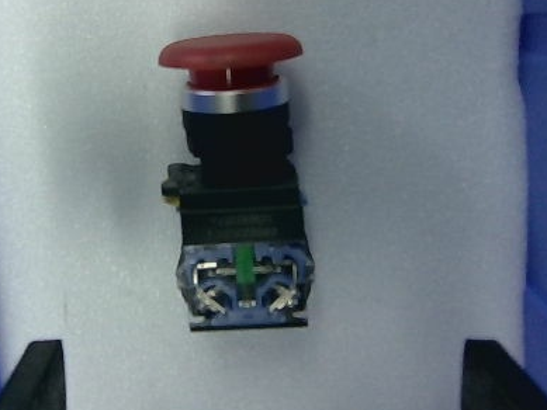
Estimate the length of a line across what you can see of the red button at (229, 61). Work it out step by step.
Real size: about 3.3 cm
Edge pixels: (161, 65), (290, 58)
Apparent size = sqrt((290 - 161)^2 + (65 - 58)^2) = 129 px
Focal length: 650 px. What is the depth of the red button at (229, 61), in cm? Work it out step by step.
Distance = focal length * real size / apparent size = 650 * 3.3 / 129 = 16.6 cm
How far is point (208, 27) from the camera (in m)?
0.194
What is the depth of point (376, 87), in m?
0.194
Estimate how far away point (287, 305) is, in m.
0.175
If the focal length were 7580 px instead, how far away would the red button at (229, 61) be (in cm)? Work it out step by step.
Distance = focal length * real size / apparent size = 7580 * 3.3 / 129 = 193.9 cm
